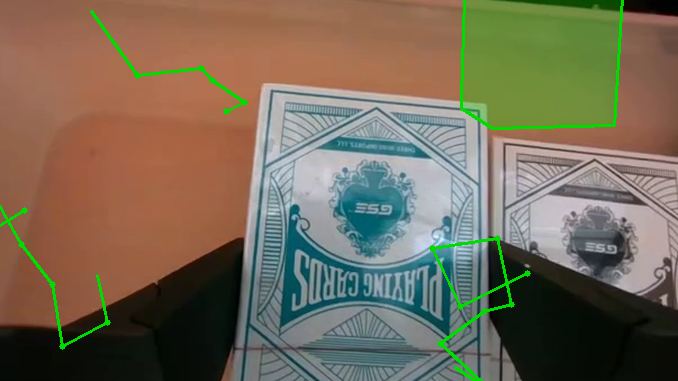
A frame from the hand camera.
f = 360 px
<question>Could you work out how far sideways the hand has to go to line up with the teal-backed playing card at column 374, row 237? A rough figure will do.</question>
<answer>Right by 2 mm</answer>
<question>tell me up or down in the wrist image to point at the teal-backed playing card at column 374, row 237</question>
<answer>Up</answer>
